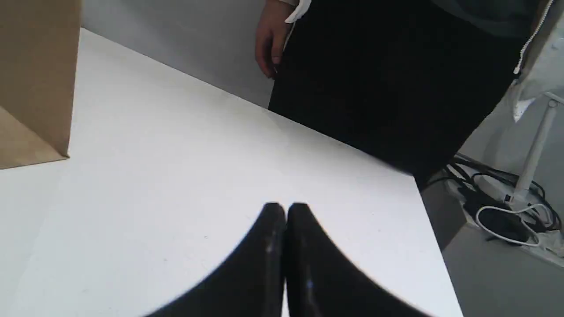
Prompt: dist the spot at pixel column 332, row 87 to the spot at pixel column 18, row 262? Give it in centimetres. Leave out the unit.
Response: 50.3

Prompt: What's the distance from my viewpoint to the spot at pixel column 18, row 262? Give it in centimetres. Leave out the unit.
Response: 28.8

Prompt: Which one is closer to the lens, the spot at pixel column 193, row 119 or the spot at pixel column 89, row 256, in this image?
Response: spot at pixel column 89, row 256

Prompt: What's the range from the camera to the spot at pixel column 272, row 156? Give it in centimetres. Leave out the unit.
Response: 56.2

Prompt: Which is at less depth: the spot at pixel column 130, row 171 or the spot at pixel column 457, row 184?
Response: spot at pixel column 130, row 171

